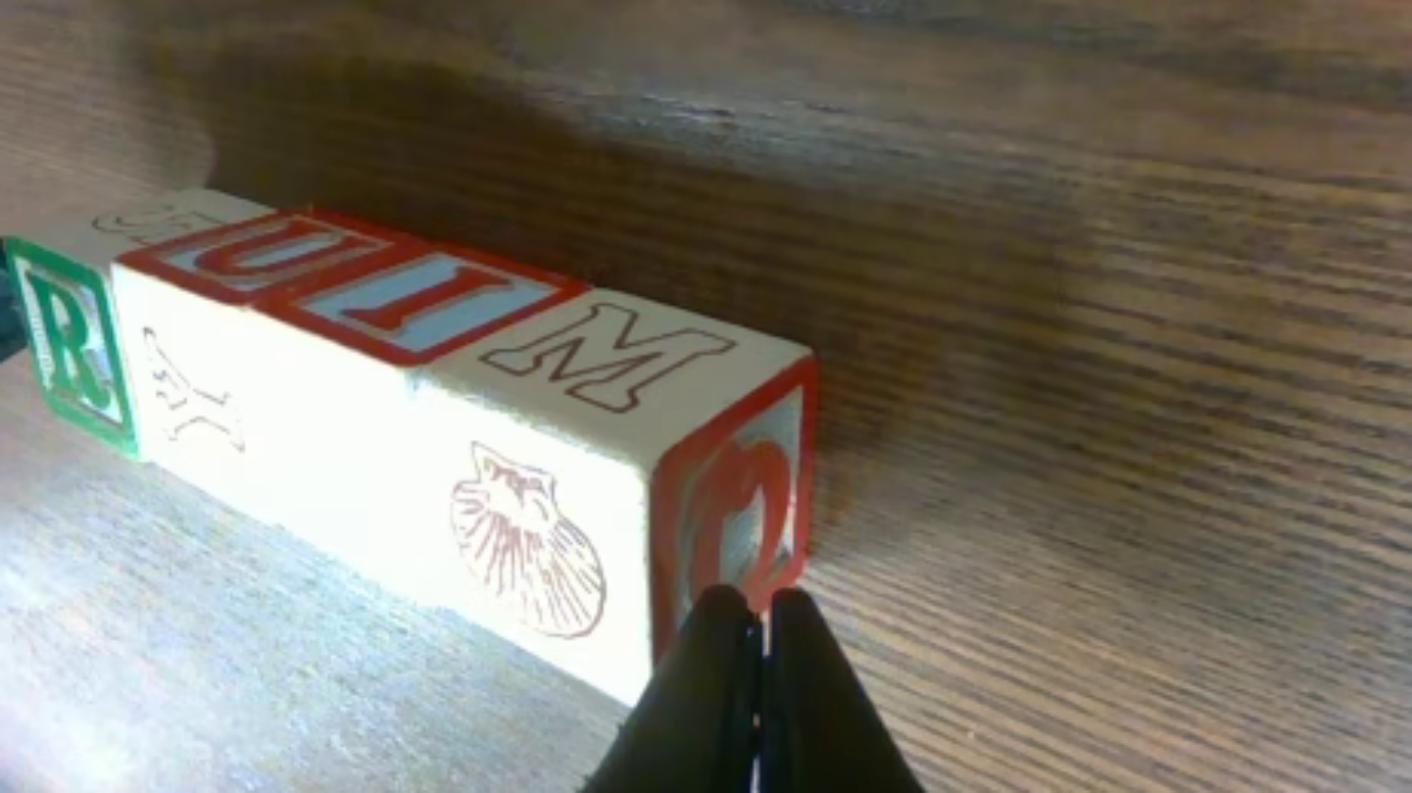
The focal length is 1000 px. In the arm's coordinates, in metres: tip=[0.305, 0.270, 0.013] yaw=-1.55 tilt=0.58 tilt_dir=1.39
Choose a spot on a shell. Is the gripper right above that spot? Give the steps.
Shell: at (531, 528)
Spot straight below the gripper: (859, 524)
Offset right in the picture ≈ -0.020 m
Offset up in the picture ≈ 0.008 m
Picture right, in the arm's axes = (cos(yaw), sin(yaw)) = (cos(-1.55), sin(-1.55)) = (0.021, -1.000)
Picture up, in the arm's axes = (-sin(yaw), cos(yaw)) = (1.000, 0.021)
Move = offset right × picture right + offset up × picture up = -0.020 × (0.021, -1.000) + 0.008 × (1.000, 0.021) = (0.008, 0.020) m
Target = tip + move = (0.305, 0.270) + (0.008, 0.020) = (0.313, 0.290) m
Distance to move = √(0.008² + 0.020²) = 0.022 m
Lined up (within 0.02 m)? 0.022 ≥ 0.02, so no
